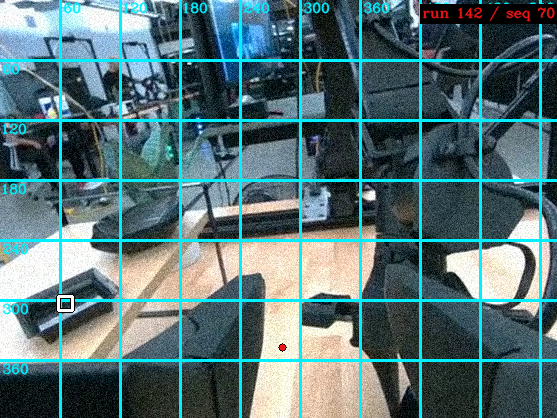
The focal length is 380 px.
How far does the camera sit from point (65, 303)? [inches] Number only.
10.3
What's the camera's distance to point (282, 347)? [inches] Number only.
16.7
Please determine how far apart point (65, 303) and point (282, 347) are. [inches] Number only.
9.5
